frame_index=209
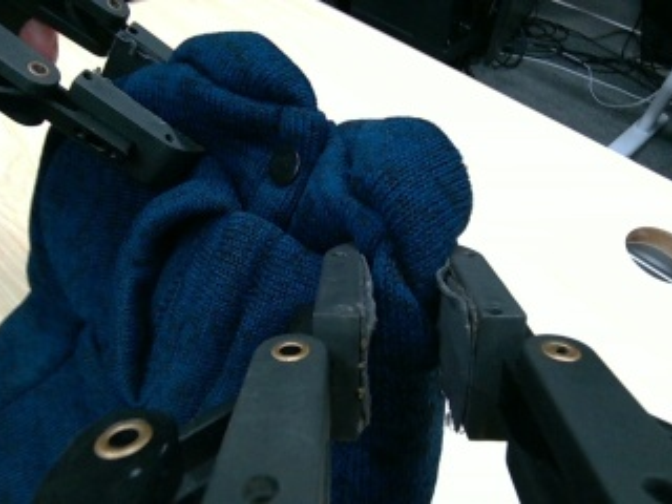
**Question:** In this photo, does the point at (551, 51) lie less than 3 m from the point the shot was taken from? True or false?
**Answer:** true

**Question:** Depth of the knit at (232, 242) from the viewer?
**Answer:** 0.103 m

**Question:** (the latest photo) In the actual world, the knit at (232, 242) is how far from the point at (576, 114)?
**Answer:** 1.799 m

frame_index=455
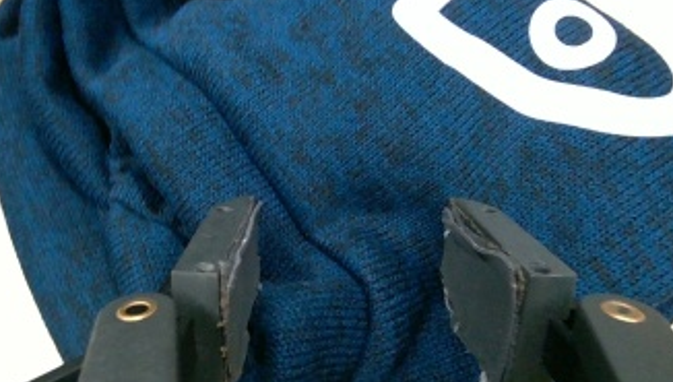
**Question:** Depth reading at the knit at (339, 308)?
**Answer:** 0.098 m

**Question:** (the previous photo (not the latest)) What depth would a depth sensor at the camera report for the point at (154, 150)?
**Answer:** 0.140 m

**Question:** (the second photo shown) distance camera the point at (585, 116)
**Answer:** 0.147 m

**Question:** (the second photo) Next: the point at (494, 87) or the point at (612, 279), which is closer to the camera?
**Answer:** the point at (612, 279)

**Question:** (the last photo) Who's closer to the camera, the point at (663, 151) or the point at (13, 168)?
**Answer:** the point at (663, 151)

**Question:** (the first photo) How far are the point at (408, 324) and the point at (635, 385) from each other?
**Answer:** 0.218 m

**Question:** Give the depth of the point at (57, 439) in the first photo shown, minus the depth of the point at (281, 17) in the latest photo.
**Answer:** 0.030 m

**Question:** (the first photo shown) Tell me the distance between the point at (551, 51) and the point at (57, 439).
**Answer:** 2.128 m

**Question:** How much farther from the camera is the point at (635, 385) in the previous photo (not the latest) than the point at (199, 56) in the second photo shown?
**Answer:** 0.084 m

